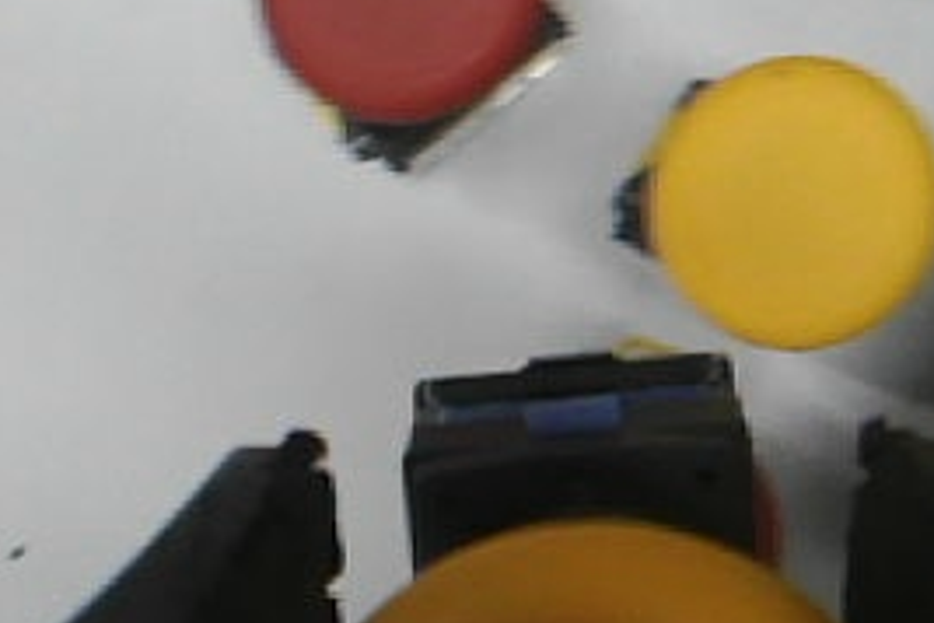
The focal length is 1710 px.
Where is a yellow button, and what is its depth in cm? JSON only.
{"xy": [799, 194], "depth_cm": 22.3}
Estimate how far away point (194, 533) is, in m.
0.11
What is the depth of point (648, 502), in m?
0.13
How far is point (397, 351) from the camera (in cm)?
29.7
